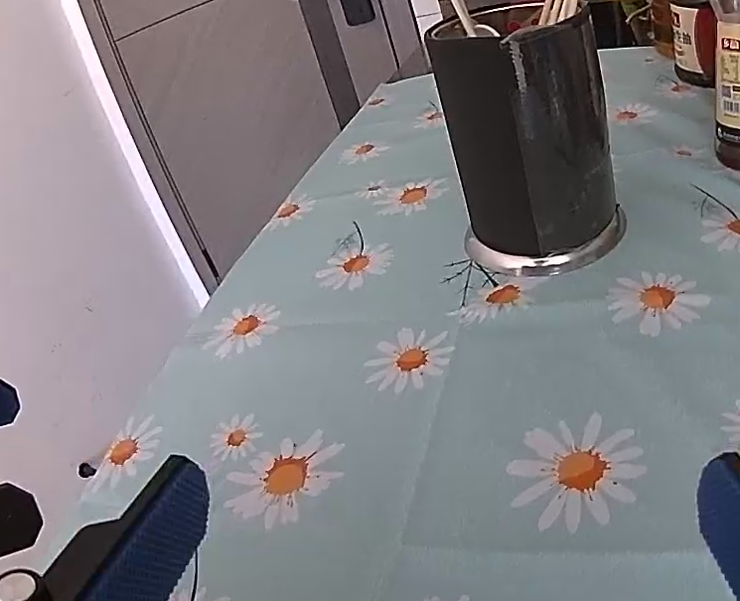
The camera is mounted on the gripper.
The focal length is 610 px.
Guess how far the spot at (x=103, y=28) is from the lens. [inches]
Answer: 59.7
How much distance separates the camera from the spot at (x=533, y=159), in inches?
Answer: 14.1
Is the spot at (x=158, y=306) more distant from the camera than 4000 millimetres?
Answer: no
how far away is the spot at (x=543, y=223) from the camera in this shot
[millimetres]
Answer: 384
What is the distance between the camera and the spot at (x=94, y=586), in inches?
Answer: 2.9
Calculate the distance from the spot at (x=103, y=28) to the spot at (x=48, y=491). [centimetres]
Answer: 127.9
